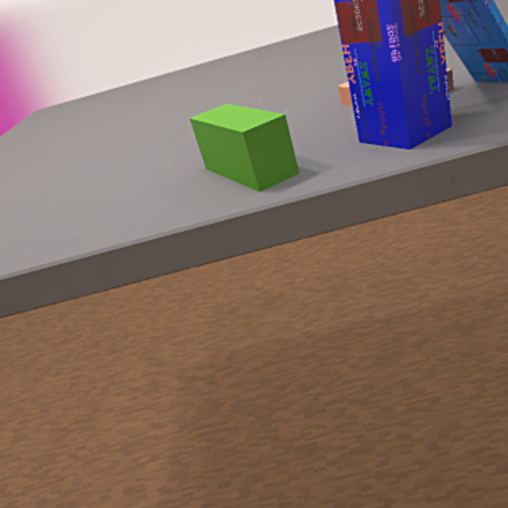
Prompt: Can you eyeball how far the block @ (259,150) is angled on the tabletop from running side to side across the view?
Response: 61 degrees

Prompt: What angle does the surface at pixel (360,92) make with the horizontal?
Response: 90 degrees

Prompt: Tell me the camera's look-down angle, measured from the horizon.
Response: 27 degrees

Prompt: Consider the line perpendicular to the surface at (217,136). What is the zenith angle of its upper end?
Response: 90 degrees

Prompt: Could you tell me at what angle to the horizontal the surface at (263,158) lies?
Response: 90 degrees

